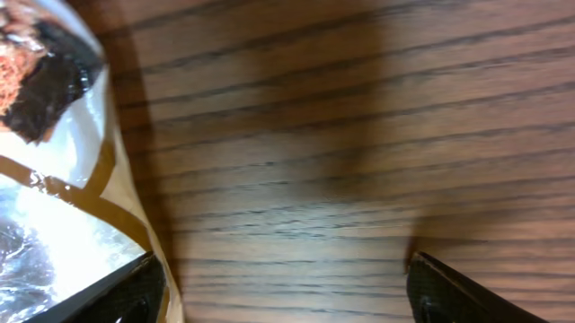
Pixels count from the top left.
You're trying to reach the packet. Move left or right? left
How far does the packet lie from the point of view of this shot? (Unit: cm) approx. 8.9 centimetres
